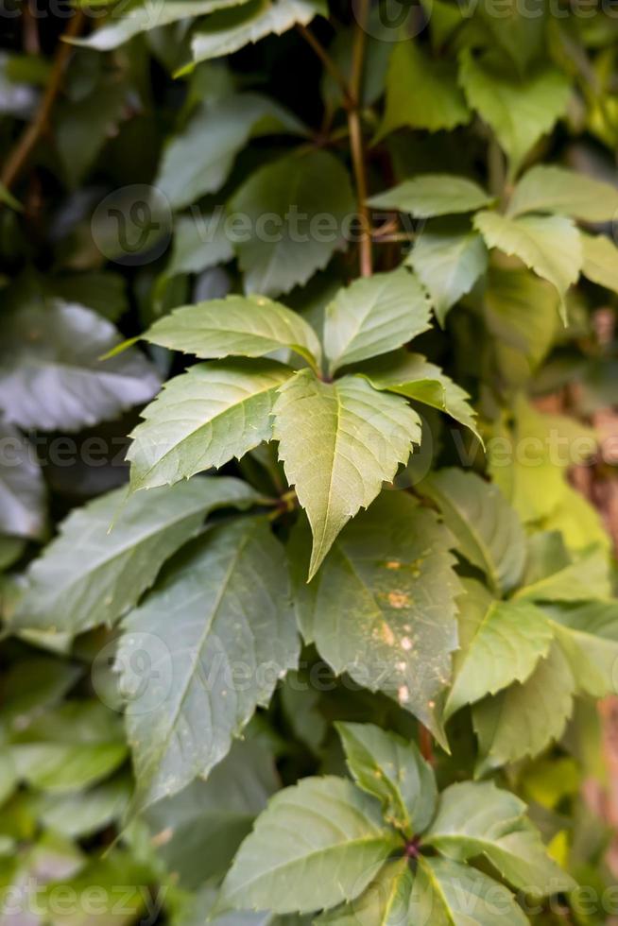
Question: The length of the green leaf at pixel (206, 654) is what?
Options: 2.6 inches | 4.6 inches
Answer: 4.6 inches

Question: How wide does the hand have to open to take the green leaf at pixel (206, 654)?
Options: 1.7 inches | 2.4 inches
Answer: 2.4 inches

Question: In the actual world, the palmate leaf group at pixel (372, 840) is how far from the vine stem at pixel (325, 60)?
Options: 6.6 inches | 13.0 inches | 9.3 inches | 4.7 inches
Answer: 13.0 inches

